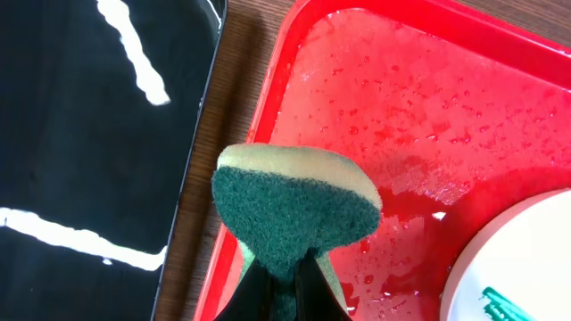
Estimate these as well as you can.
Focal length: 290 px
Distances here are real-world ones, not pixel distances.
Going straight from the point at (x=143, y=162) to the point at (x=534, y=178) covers 259 mm.
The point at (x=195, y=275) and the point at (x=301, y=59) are 156 mm apart.
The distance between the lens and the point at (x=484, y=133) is 188 mm.
